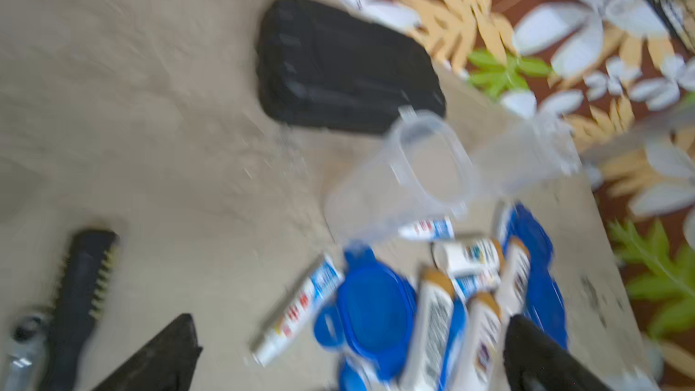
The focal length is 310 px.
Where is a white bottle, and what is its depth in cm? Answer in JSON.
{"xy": [423, 368], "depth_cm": 29.3}
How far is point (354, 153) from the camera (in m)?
0.392
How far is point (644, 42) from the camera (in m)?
0.577
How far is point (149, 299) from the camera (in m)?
0.226
